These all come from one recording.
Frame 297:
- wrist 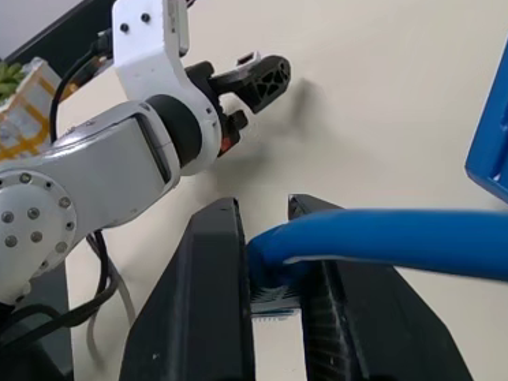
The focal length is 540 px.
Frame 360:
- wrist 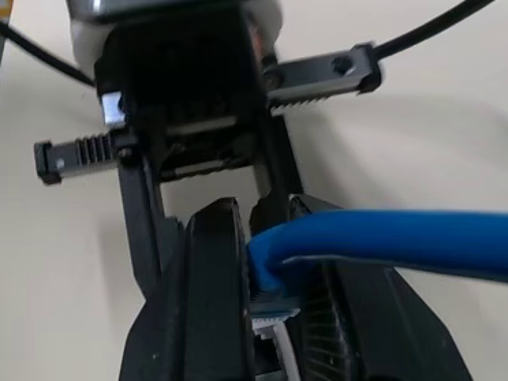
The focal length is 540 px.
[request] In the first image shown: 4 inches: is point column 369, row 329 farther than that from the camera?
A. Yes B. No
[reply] B
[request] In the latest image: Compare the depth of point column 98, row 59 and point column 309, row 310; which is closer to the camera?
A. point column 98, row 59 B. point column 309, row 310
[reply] B
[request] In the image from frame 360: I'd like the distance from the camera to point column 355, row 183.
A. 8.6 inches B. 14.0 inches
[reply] A
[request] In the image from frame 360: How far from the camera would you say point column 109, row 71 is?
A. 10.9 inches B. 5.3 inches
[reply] B
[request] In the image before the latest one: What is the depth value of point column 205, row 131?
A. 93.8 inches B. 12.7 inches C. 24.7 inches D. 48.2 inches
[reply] B
